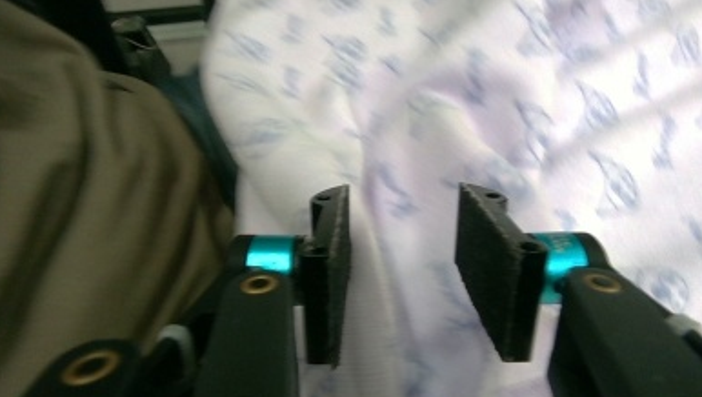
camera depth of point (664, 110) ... 7.8 inches.
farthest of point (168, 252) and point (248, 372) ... Point (168, 252).
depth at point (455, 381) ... 5.4 inches.
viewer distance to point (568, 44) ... 9.1 inches.
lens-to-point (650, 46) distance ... 9.0 inches.
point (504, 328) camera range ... 3.2 inches.
